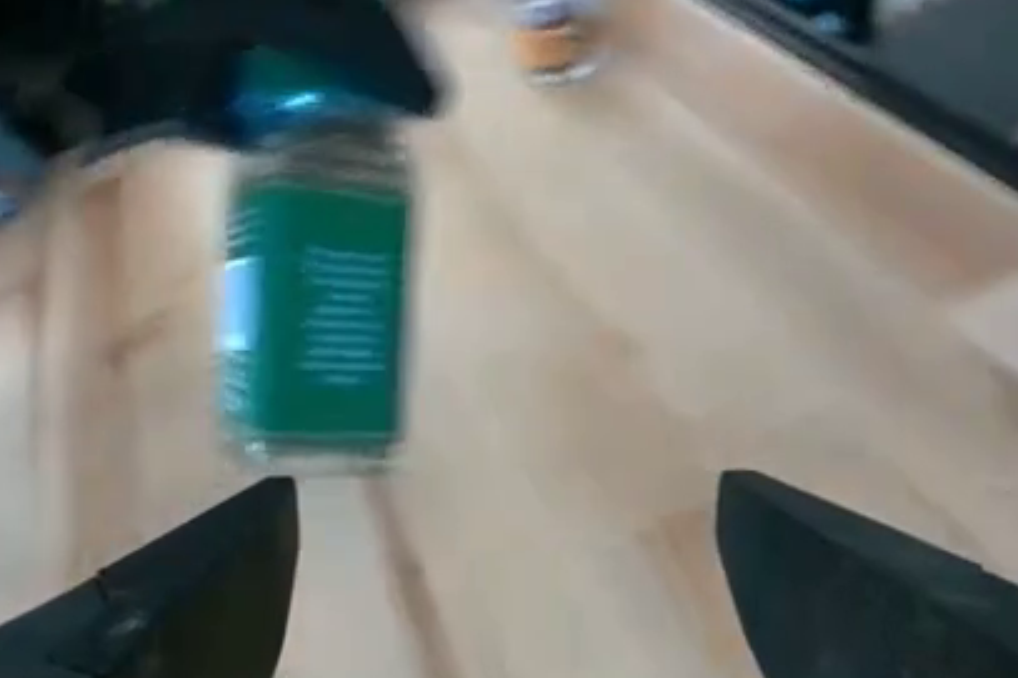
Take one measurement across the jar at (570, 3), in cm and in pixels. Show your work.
True size ≈ 4.2 cm
Opposite edges: (512, 9), (602, 1)
Size in the image = √((602 − 512)² + (9 − 1)²) = 90 px
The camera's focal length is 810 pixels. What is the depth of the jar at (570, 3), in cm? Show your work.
Distance = focal length × true size ÷ size in the image = 810 × 4.2 ÷ 90 = 37.8 cm
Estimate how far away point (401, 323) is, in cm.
21.3
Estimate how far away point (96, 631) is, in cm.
6.4
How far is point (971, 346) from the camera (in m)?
0.237
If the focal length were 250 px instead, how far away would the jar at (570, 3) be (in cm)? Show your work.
Distance = focal length × true size ÷ size in the image = 250 × 4.2 ÷ 90 = 11.7 cm
